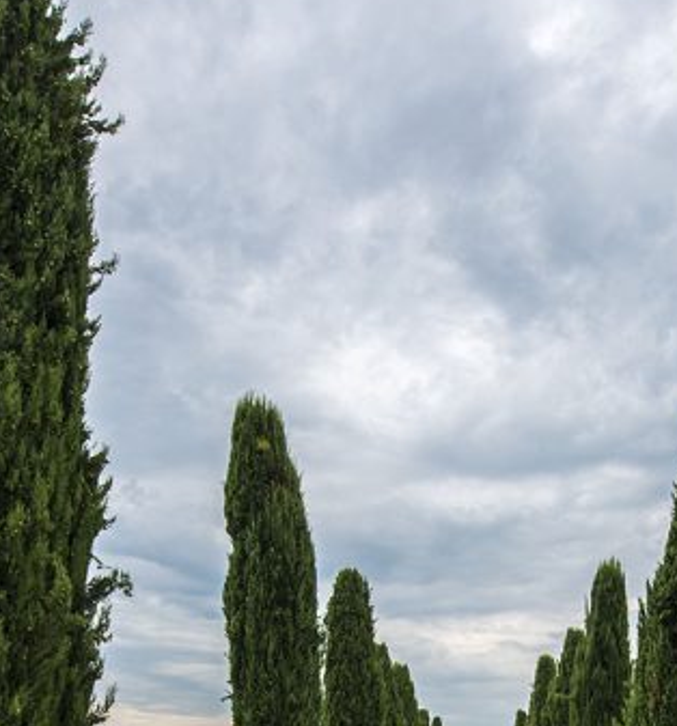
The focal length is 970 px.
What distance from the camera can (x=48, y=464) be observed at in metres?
6.50

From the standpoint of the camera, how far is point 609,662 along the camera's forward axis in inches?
1016

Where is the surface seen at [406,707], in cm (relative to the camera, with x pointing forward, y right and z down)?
(4089, 294, 1515)

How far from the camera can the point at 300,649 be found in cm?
1661

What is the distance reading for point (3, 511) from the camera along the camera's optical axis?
20.5 feet

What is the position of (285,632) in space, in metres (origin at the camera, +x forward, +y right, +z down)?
(16.53, -0.90, 4.68)

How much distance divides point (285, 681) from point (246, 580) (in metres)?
1.86

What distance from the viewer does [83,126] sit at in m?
7.62

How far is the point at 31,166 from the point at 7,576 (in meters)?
2.71

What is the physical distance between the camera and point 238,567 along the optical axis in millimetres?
16933

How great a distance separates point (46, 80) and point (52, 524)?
10.2ft

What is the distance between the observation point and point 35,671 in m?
6.14

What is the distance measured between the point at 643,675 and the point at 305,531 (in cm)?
685

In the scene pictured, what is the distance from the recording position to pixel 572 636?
107 ft

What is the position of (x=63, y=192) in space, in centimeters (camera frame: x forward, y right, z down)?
(715, -183, -112)

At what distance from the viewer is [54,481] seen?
654 cm
